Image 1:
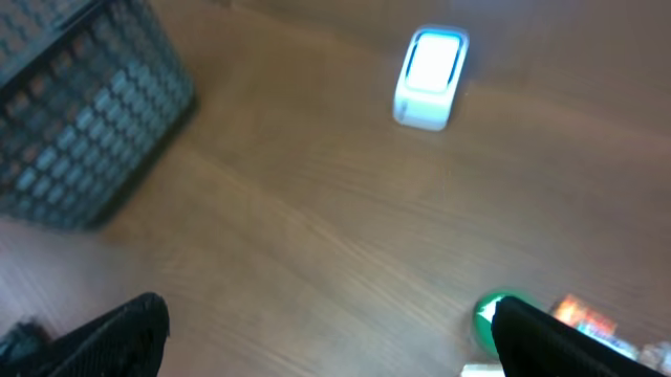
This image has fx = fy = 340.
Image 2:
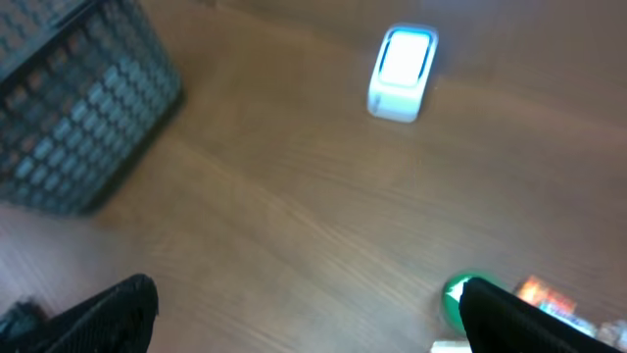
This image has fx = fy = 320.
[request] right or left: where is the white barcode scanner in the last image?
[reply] Right.
